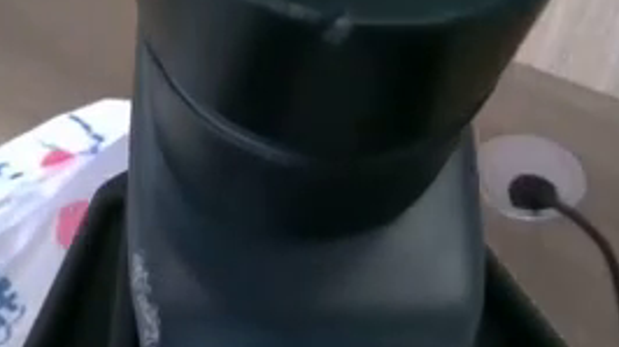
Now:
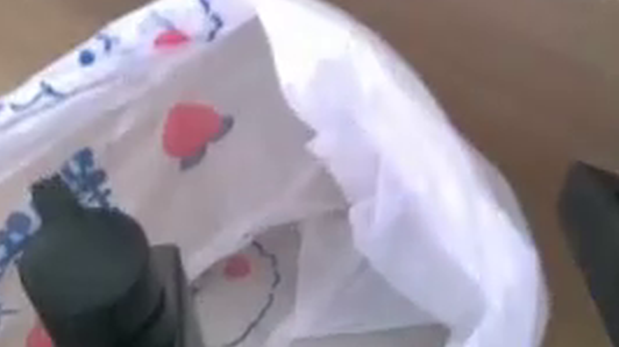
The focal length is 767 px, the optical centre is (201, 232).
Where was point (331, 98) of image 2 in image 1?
hidden
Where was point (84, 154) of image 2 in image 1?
out of view
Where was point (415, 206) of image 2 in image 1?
hidden
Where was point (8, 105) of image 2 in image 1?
out of view
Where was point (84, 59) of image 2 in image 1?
out of view
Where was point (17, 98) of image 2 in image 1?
out of view
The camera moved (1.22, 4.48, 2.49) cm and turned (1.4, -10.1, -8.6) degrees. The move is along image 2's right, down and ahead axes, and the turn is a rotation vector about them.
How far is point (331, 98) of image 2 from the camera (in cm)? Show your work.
In image 1: hidden, so can't triangulate
Depth by eye ≈ 26.8 cm
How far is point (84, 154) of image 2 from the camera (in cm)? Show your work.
In image 1: out of view, so can't triangulate
Depth by eye ≈ 29.8 cm
